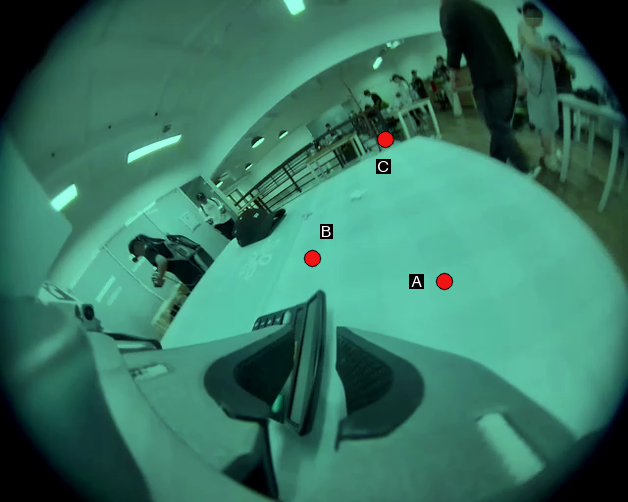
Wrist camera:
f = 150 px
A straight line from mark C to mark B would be 409.8 cm long.
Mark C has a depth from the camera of 288.6 cm.
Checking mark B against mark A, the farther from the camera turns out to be mark B.
